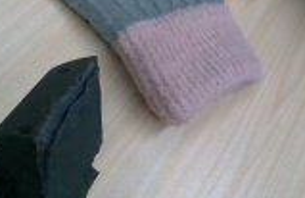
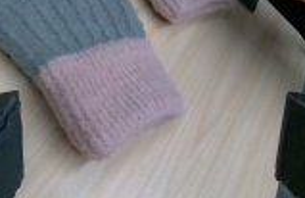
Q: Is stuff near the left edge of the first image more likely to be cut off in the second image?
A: yes
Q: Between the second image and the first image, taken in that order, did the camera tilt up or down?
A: down
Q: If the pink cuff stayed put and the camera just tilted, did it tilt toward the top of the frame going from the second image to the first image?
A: no
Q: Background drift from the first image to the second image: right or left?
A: left
